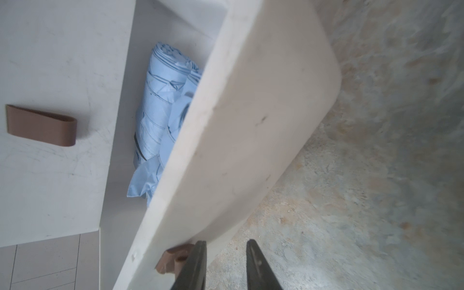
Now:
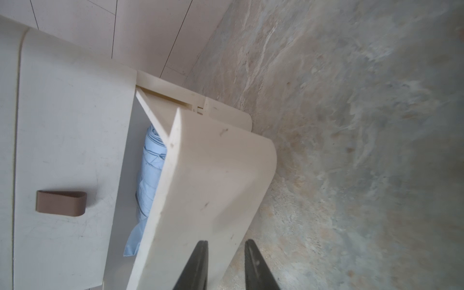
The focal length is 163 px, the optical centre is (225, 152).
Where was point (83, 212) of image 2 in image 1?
[73, 143]
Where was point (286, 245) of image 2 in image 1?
[317, 198]
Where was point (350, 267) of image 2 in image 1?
[406, 219]
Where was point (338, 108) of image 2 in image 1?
[426, 26]
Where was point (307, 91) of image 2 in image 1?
[374, 8]
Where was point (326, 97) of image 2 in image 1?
[406, 12]
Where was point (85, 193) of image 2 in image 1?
[74, 119]
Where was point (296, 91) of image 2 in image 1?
[356, 10]
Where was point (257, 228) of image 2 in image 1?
[279, 181]
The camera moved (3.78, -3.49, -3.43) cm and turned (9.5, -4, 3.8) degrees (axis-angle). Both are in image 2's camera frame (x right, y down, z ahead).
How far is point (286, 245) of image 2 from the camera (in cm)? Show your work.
Match in image 1: (317, 198)
Lens distortion: small, but non-square pixels can throw off triangulation
Depth ≈ 18.0 cm
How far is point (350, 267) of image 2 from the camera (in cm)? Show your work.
Match in image 1: (406, 219)
Lens distortion: small, but non-square pixels can throw off triangulation
Depth ≈ 13.3 cm
